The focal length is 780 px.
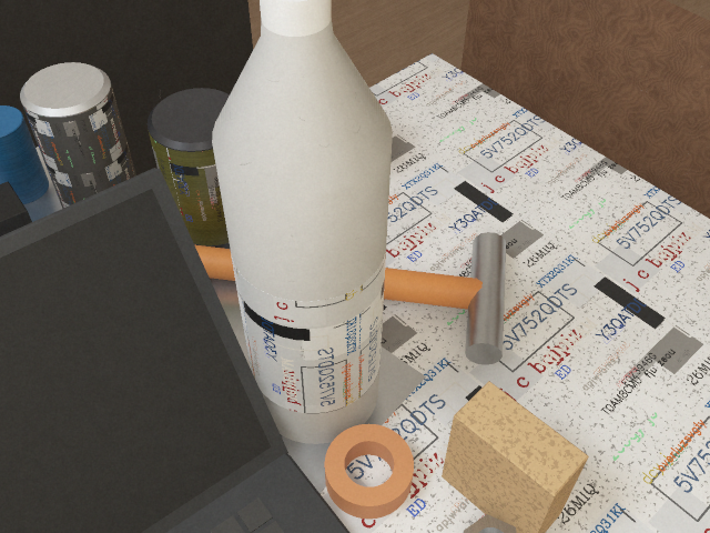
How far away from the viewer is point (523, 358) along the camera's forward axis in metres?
0.574

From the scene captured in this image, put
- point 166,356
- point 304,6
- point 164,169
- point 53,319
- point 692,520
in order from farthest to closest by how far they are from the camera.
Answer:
point 164,169 → point 692,520 → point 166,356 → point 53,319 → point 304,6

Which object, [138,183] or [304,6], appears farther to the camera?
[138,183]

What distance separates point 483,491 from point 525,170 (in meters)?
0.334

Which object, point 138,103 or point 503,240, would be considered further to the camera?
point 138,103

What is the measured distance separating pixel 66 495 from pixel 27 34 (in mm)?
634

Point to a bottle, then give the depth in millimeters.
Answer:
(307, 221), 365 millimeters

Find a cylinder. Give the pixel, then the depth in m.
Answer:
(9, 151), 0.634 m

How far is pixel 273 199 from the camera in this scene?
0.356 m

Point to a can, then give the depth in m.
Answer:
[78, 130], 0.581 m

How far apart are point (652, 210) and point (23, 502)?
53.8cm

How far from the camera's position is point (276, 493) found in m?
0.491

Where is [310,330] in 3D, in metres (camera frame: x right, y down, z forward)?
(-0.025, 0.035, 0.429)

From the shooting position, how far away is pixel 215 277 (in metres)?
0.610

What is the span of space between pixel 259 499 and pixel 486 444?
0.489ft

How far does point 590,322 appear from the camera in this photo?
0.596 metres

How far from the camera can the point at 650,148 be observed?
2.507ft

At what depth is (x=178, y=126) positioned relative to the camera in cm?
57.5

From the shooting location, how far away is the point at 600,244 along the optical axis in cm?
65.0

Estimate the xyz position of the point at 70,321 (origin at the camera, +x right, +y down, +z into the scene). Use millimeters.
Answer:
(-156, 30, 428)

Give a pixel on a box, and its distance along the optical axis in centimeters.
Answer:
[510,461], 43.3 centimeters
